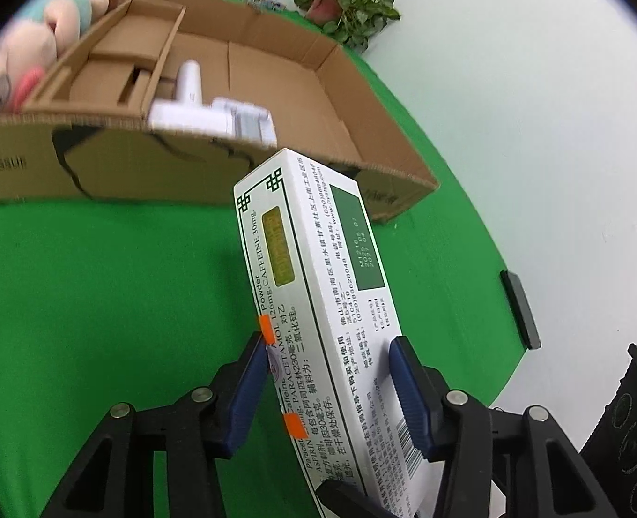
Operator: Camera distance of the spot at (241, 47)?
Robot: 356 millimetres
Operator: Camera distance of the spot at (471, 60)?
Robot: 571 millimetres
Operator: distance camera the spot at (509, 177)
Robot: 542 millimetres
